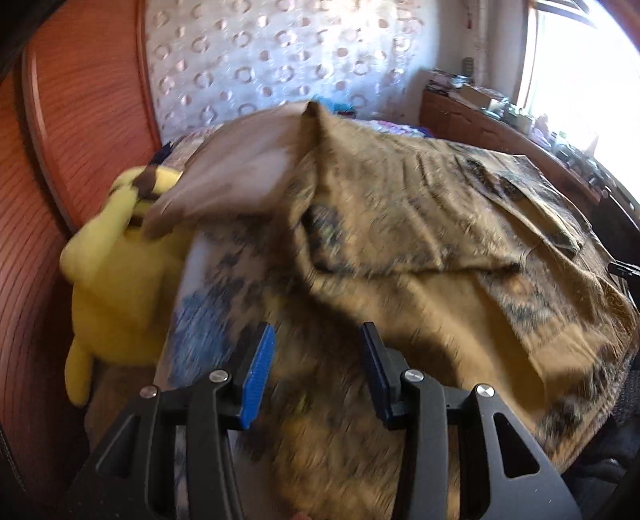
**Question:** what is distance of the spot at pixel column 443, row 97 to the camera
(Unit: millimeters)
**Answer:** Maybe 1474 millimeters.

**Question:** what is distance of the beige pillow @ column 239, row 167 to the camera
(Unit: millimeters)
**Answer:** Maybe 196 millimeters.

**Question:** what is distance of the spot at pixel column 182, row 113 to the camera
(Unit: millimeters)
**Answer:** Maybe 1454 millimeters.

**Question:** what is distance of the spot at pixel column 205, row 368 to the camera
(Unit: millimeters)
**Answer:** Maybe 115 millimeters.

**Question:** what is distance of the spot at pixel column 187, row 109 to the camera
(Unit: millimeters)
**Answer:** Maybe 1440 millimeters.

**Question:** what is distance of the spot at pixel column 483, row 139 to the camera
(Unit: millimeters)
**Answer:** Maybe 1247 millimeters.

